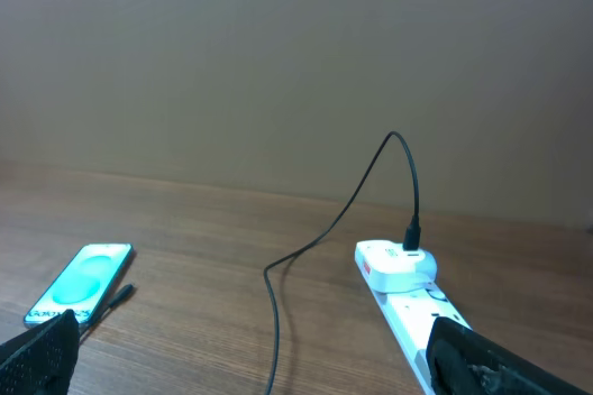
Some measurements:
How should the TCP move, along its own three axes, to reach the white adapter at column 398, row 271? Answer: right: 5.4 inches, down: 5.4 inches and forward: 8.7 inches
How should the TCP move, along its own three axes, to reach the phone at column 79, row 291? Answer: left: 7.5 inches, down: 7.1 inches and forward: 9.6 inches
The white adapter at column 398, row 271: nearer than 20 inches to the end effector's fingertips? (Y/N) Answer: Y
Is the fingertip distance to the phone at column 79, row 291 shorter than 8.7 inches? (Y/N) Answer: N
